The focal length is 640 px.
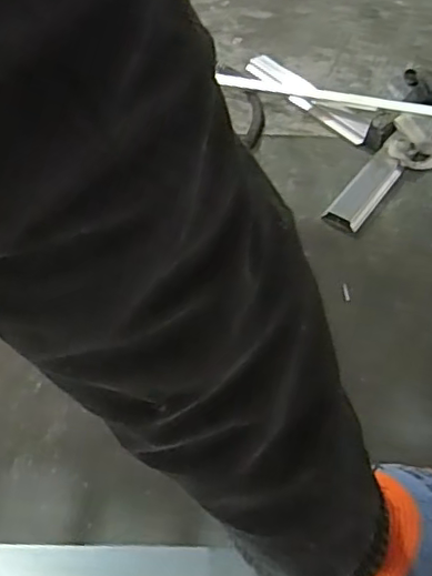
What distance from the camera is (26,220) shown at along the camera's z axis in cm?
14.7

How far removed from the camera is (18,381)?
1.215 meters

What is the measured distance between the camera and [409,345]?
1.275 metres

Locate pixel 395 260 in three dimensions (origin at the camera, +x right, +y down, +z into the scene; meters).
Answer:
(0.401, -0.062, 1.423)

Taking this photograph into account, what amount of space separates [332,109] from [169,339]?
1661mm

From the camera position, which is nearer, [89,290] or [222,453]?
[89,290]

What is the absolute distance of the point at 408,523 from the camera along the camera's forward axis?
0.310 m

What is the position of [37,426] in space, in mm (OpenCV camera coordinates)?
(-314, 243, 1161)

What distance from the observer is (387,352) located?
126.0 cm

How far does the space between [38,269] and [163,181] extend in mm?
40

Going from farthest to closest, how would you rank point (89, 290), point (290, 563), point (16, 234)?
1. point (290, 563)
2. point (89, 290)
3. point (16, 234)

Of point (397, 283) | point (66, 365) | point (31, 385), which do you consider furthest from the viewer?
point (397, 283)

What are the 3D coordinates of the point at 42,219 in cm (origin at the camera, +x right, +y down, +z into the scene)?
(-4.0, -1.6, 14.9)

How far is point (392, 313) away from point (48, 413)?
70.0 centimetres

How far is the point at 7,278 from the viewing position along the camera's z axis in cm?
17.1

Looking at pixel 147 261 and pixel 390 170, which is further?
pixel 390 170

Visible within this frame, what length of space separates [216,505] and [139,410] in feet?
0.215

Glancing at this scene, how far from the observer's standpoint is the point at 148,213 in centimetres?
15.8

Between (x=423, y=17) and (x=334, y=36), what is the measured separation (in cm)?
34.1

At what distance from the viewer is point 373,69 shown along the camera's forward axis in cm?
197.4

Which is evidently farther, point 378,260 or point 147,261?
point 378,260

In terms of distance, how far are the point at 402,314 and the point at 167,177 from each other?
1236 mm

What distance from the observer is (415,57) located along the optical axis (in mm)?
2047
